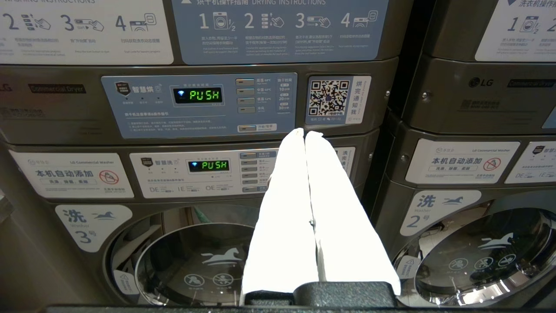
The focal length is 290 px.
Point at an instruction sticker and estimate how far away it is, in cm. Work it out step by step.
Pixel: (66, 175)
Edge pixels: (24, 174), (126, 176)
Apparent size = sqrt((126 - 24)^2 + (176 - 174)^2) = 102 px
Real size: about 19.5 cm
Depth = focal length * real size / apparent size = 290 * 19.5 / 102 = 55.4 cm
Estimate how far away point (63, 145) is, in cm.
47.9
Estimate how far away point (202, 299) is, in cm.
79.1
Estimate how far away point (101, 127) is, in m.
0.453
